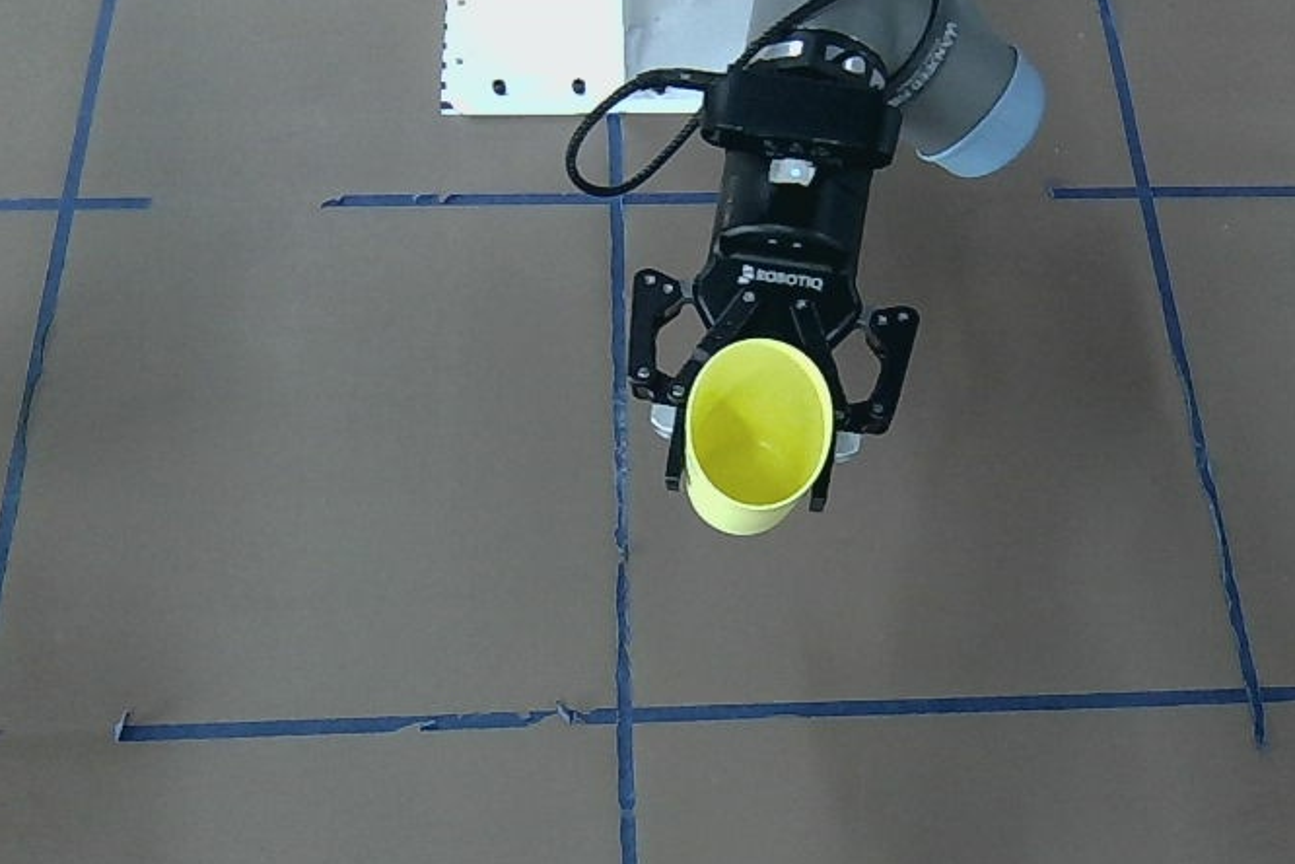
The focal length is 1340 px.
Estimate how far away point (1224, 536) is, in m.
0.91
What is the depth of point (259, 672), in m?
0.84
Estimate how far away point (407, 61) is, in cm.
104.1
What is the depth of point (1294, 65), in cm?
107.9
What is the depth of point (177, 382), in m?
0.92
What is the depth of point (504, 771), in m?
0.82
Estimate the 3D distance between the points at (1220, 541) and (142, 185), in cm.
80.4
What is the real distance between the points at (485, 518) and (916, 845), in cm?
34.6
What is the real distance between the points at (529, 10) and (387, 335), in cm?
30.7
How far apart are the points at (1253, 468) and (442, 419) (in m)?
0.56
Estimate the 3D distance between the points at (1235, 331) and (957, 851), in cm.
44.3
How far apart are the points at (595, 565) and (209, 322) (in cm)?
32.9
